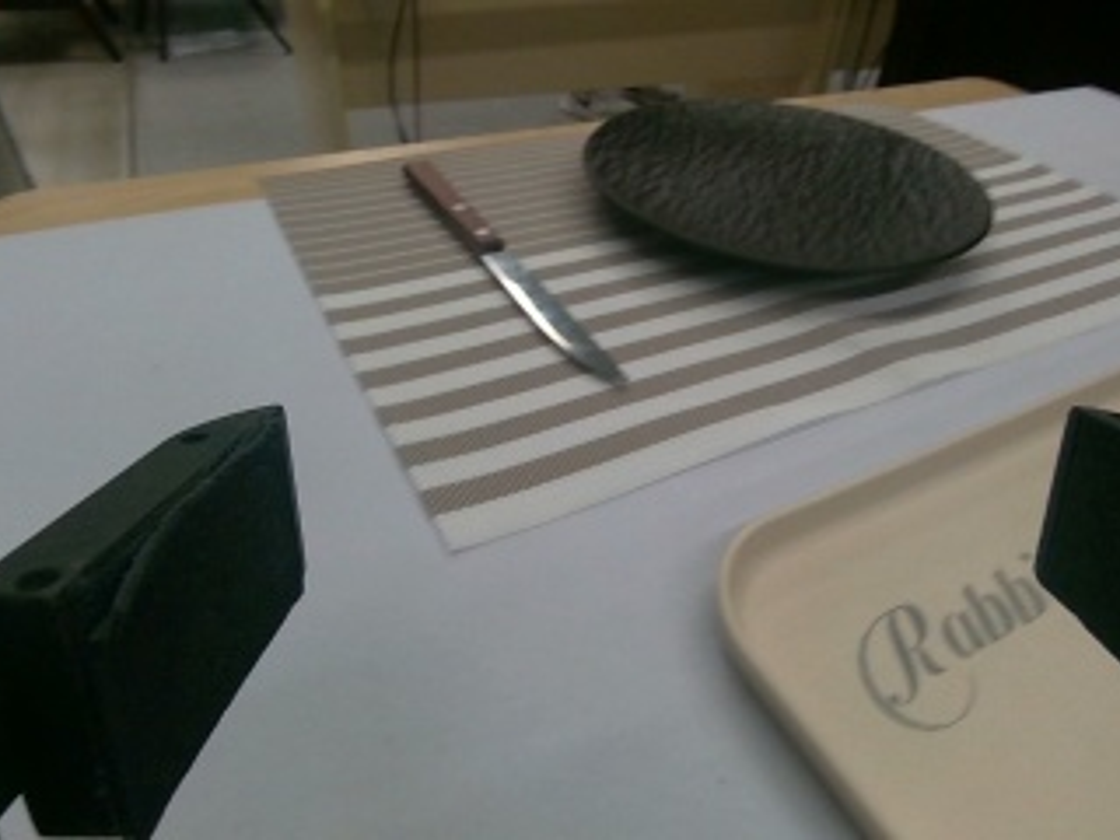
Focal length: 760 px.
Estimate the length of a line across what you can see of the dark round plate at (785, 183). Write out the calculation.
True size ≈ 20.1 cm
Edge pixels: (584, 158), (990, 215)
Size in pixels = √((990 - 584)² + (215 - 158)²) = 410 px
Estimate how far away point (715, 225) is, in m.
0.365
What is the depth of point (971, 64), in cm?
127.3
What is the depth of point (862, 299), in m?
0.340
